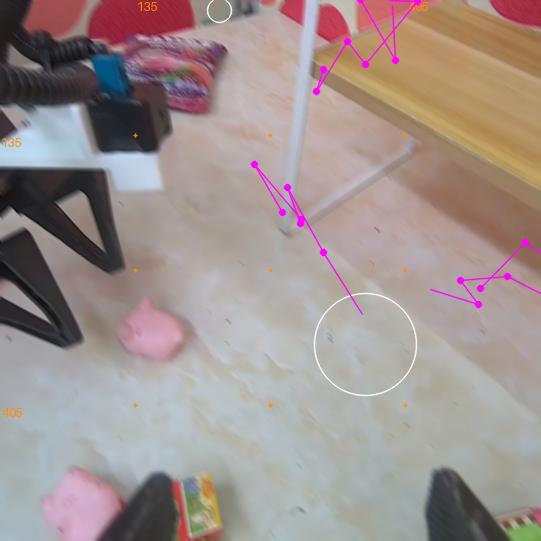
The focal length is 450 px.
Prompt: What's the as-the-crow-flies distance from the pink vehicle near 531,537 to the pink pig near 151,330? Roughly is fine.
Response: ~26cm

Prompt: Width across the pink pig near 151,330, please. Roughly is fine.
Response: ~4cm

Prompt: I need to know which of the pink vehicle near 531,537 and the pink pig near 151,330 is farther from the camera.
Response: the pink pig

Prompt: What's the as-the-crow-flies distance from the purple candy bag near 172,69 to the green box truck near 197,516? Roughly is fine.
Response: ~46cm

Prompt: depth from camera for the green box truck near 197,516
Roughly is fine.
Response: ~24cm

